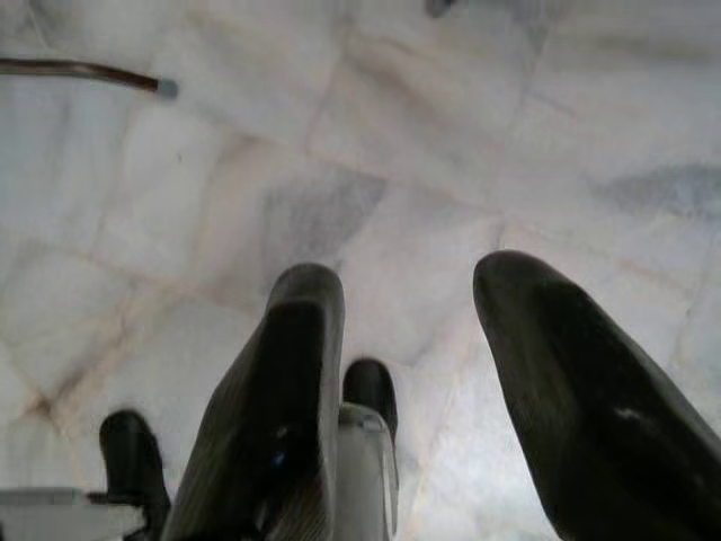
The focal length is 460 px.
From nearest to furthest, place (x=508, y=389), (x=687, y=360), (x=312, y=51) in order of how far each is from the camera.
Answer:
(x=508, y=389) < (x=687, y=360) < (x=312, y=51)

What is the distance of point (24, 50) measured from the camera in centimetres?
75.0

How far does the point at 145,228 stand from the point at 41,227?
16.4cm

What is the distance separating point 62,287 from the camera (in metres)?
0.674

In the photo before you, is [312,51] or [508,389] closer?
[508,389]

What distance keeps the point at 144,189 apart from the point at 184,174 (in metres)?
0.065

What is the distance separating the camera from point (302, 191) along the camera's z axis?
2.233ft

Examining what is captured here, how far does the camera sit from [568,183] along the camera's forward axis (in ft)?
2.168

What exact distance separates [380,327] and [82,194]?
0.498 m

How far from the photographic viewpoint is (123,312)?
66.6 cm

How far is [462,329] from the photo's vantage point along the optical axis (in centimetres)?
65.0

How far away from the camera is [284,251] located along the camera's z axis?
0.672 m

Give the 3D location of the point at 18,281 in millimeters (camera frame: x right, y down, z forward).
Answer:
(-514, 22, 678)

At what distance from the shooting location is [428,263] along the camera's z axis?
661 millimetres

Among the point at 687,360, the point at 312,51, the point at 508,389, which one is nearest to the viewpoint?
the point at 508,389

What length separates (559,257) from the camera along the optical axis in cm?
65.1

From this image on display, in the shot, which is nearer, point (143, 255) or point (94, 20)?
point (143, 255)

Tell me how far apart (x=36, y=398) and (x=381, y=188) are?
588mm

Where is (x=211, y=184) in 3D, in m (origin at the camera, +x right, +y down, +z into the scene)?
(-0.226, -0.124, 0.687)

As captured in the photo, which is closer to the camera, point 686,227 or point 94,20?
point 686,227

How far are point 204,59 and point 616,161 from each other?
64.9 cm

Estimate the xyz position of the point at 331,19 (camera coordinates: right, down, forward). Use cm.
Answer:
(-4.6, -39.0, 71.3)

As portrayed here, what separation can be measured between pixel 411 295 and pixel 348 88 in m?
0.332
